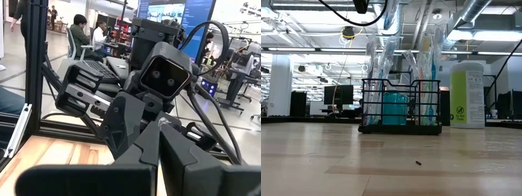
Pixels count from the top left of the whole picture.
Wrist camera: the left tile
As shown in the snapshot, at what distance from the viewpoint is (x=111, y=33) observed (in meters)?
4.070

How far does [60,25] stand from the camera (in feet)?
14.734

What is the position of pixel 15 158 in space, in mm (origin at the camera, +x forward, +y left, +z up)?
(475, 299, -157)

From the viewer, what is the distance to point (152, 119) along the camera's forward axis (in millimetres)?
203

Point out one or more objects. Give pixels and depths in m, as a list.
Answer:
- table (70, 155): 0.529 m

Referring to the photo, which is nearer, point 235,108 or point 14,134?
point 14,134

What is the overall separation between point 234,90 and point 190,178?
16.492 feet

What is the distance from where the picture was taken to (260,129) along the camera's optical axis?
11.814 feet

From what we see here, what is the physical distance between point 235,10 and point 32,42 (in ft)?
18.509

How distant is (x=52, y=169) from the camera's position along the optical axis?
3.6 centimetres

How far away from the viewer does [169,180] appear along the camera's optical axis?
0.076m

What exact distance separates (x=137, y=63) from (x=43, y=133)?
0.464 metres

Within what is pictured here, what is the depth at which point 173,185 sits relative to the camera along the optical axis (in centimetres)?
7.1

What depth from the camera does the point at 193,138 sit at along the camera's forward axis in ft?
0.682

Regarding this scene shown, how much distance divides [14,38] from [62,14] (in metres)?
1.475

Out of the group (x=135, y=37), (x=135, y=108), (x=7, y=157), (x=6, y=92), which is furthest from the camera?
(x=6, y=92)

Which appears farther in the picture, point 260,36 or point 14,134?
point 260,36

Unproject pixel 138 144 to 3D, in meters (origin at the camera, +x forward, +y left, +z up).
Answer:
(0.073, -0.003, -0.019)
